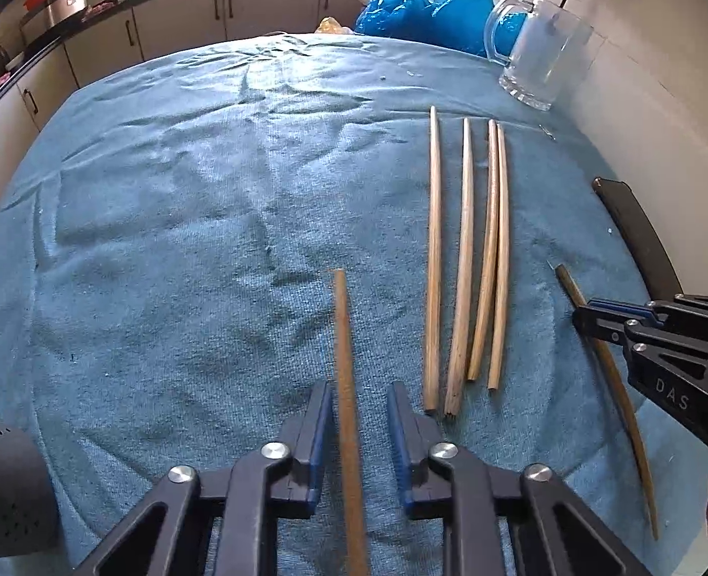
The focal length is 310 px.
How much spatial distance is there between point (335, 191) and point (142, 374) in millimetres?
143

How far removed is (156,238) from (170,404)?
3.61 inches

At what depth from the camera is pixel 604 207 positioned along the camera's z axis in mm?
229

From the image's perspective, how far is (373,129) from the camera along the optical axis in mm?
212

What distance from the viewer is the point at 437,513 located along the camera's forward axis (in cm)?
6.0

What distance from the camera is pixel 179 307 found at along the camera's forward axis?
13.4cm

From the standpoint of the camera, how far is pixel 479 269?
16.6 centimetres

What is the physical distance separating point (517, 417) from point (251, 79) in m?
0.34

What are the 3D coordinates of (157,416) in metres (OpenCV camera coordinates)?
(-0.088, 0.055, 0.109)

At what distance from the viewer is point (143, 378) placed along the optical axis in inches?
4.55

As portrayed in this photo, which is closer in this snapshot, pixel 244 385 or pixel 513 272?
pixel 244 385

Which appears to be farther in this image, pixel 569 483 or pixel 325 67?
pixel 325 67

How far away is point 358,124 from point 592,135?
466 mm

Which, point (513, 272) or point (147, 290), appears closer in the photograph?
point (147, 290)

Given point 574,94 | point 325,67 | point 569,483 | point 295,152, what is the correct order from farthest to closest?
point 574,94
point 325,67
point 295,152
point 569,483

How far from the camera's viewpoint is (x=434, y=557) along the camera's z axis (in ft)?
0.31

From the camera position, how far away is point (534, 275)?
0.17 metres

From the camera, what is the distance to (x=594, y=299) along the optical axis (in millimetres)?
157

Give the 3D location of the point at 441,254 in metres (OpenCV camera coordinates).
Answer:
(0.048, -0.019, 0.167)

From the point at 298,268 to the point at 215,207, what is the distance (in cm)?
6.5

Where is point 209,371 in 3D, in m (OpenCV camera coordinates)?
(-0.064, 0.036, 0.123)

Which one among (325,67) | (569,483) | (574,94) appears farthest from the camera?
(574,94)

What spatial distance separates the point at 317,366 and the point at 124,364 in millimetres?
96
